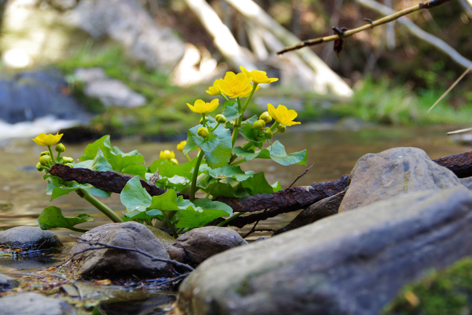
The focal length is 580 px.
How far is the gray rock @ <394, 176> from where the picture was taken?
599 millimetres
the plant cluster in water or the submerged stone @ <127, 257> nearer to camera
the submerged stone
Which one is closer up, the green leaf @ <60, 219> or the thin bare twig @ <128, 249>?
the thin bare twig
